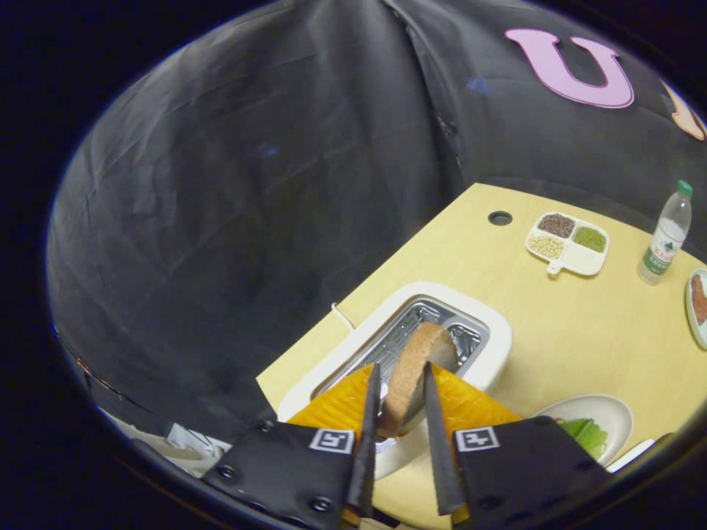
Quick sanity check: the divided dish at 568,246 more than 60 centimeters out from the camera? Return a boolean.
false
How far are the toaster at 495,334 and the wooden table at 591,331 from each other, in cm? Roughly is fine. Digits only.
25
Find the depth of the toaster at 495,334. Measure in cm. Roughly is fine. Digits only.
14
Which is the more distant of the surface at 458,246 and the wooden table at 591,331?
surface at 458,246
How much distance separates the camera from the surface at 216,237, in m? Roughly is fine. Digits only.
0.51
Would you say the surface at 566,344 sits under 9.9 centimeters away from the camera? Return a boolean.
false
